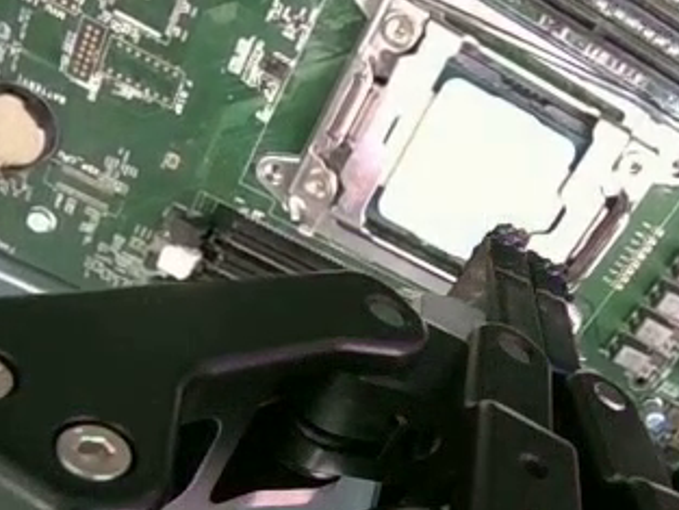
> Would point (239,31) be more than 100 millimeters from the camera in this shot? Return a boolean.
True
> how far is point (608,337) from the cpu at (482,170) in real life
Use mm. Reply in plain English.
Straight line: 68 millimeters.
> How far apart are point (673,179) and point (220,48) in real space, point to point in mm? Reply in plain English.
Close to 123 millimeters.
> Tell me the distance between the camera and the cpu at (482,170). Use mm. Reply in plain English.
It's roughly 223 millimeters from the lens.
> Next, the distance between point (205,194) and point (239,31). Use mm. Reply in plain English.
approx 46 millimeters
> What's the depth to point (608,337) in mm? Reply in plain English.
Roughly 249 millimeters from the viewpoint.
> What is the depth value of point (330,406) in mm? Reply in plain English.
Depth: 105 millimeters.
